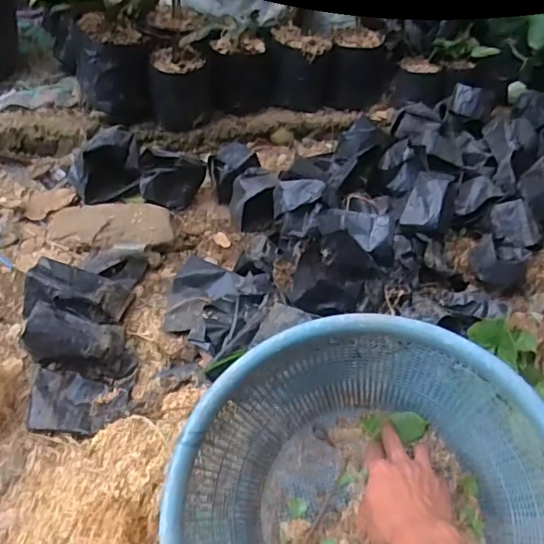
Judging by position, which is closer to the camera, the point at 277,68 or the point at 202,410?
the point at 202,410

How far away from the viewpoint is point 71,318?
90.2 centimetres

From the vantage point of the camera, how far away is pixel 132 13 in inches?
60.25

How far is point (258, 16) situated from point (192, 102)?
315 mm

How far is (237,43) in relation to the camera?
1342mm

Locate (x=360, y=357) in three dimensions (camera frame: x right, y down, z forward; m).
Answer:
(0.098, 0.094, 0.596)

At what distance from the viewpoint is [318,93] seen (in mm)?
1424

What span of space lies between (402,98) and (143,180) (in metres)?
0.74

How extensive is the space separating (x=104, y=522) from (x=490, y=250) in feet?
2.69

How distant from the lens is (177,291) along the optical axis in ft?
3.08

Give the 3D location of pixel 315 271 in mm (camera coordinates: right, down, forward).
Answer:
(71, -1, 888)

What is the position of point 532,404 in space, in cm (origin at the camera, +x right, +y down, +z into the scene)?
(23.7, 12.1, 49.1)

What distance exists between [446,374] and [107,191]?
88.6 cm

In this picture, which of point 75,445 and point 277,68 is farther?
point 277,68

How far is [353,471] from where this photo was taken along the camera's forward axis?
0.65 m

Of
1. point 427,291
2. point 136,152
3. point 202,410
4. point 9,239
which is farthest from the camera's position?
point 136,152

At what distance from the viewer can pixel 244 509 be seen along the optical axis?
616 mm

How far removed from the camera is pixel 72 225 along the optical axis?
110.9 centimetres

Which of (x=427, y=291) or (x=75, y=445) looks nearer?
(x=75, y=445)

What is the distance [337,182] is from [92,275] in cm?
55.4

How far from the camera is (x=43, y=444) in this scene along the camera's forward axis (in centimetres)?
74.3

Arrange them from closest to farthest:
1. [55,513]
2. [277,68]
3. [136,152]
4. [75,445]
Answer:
1. [55,513]
2. [75,445]
3. [136,152]
4. [277,68]

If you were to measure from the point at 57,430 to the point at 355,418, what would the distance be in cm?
41.3
